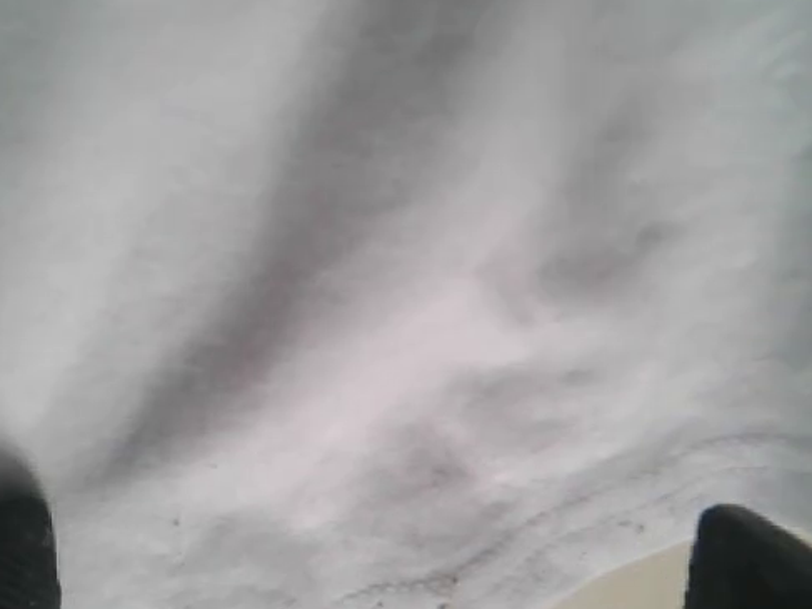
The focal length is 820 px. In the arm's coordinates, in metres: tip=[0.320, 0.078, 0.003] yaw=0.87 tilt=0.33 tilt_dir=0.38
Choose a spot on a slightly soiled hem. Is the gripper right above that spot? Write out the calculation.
Slightly soiled hem: pixel (390, 606)
Going straight down, the gripper lands at: (345, 485)
Error right in the image ≈ 0.008 m
Error up in the image ≈ -0.027 m
Image right, in the arm's axes = (cos(yaw), sin(yaw)) = (cos(0.87), sin(0.87)) = (0.645, 0.764)
Image up, in the arm's axes = (-sin(yaw), cos(yaw)) = (-0.764, 0.645)
Move = error right × image right + error up × image up = 0.008 × (0.645, 0.764) + (-0.027) × (-0.764, 0.645) = (0.026, -0.011) m
Target = tip + move = (0.320, 0.078) + (0.026, -0.011) = (0.346, 0.067) m
Distance to move = √(0.026² + (-0.011)²) = 0.028 m
Lined up (within 0.02 m)? 0.028 ≥ 0.02, so no
